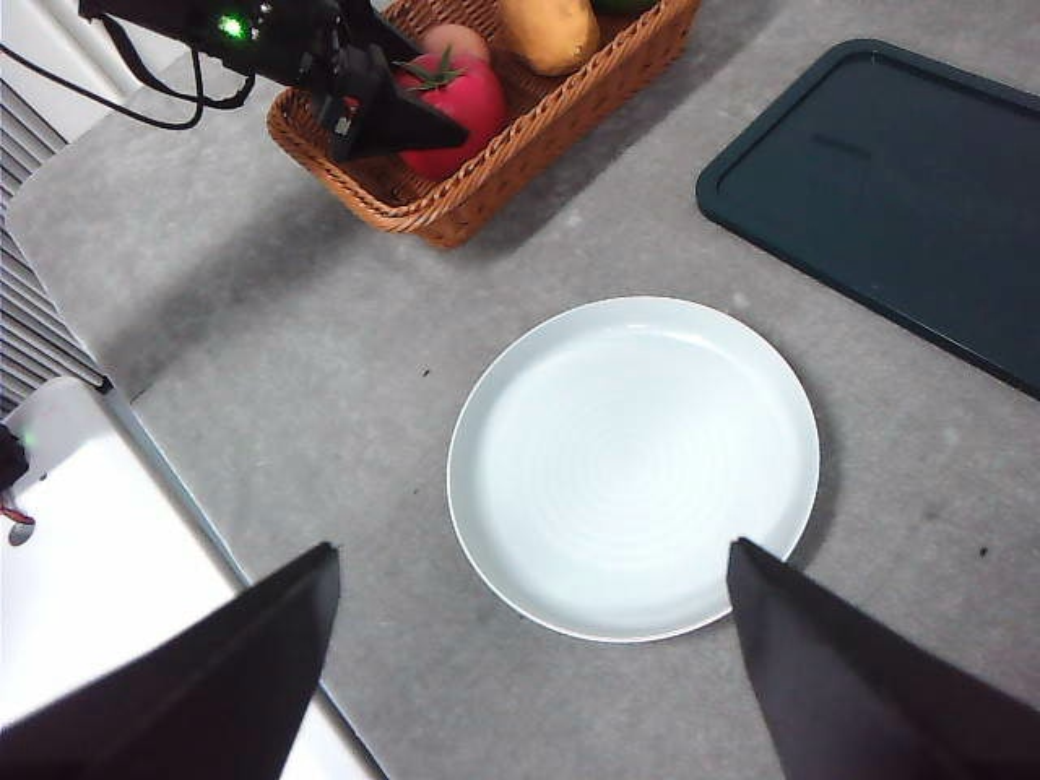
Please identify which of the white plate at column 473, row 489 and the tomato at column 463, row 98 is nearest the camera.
white plate
